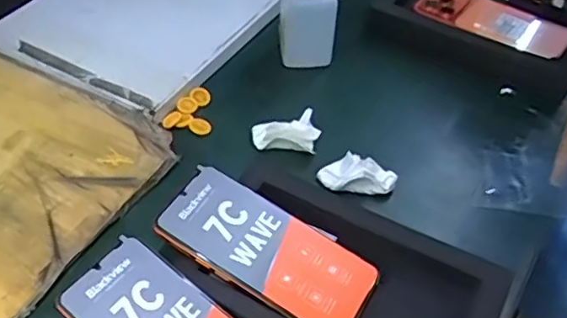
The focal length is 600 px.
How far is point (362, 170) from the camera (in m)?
0.496
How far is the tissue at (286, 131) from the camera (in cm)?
53.8
